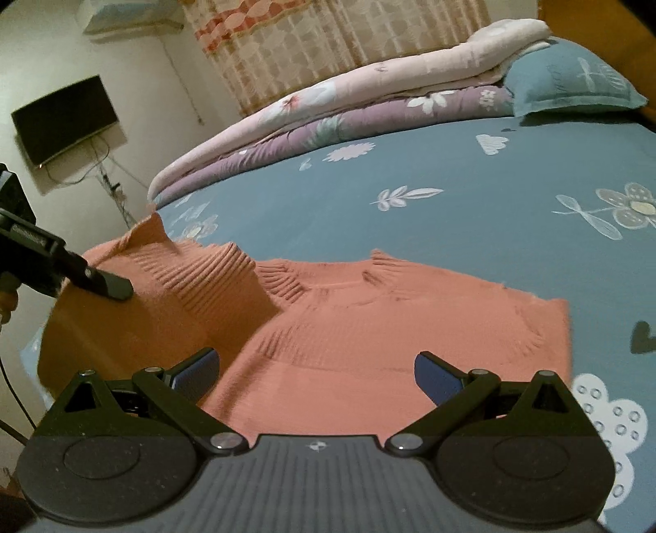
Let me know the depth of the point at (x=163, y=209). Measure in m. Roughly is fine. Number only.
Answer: 1.28
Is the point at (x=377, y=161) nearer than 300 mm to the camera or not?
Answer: No.
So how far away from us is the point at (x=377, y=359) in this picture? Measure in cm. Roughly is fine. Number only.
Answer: 24
